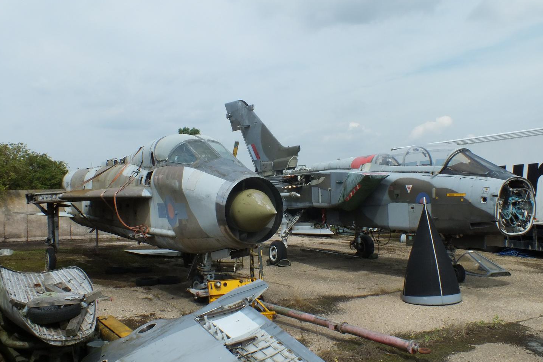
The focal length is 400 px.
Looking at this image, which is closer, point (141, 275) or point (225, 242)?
point (225, 242)

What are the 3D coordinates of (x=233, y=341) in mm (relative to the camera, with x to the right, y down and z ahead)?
(-265, 1134, 2834)

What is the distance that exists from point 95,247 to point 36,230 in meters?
3.93

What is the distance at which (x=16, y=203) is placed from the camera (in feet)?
52.3

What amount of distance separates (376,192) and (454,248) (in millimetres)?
2040

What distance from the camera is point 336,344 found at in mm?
4665

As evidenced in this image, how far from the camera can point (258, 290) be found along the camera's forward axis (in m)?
3.52

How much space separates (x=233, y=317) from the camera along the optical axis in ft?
10.6

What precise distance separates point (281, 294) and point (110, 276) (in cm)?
415

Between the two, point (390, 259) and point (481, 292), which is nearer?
point (481, 292)

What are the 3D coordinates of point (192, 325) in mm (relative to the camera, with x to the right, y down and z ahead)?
(-605, 1109, 3083)

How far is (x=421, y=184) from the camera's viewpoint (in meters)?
8.52

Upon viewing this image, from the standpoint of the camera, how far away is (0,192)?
620 inches

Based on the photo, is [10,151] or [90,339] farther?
[10,151]

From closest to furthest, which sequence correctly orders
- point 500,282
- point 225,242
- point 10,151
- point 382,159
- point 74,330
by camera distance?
point 74,330 → point 225,242 → point 500,282 → point 382,159 → point 10,151

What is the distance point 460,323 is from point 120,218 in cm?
556

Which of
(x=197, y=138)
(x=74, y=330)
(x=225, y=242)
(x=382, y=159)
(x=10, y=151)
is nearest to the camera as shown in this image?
(x=74, y=330)

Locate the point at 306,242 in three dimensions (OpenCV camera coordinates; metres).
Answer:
(1.42, 2.52, 16.52)

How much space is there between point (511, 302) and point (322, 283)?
330cm

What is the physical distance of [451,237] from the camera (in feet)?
27.7

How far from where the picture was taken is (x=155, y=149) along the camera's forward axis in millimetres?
6957

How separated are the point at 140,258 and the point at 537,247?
11.9 metres

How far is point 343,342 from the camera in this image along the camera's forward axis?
4751mm
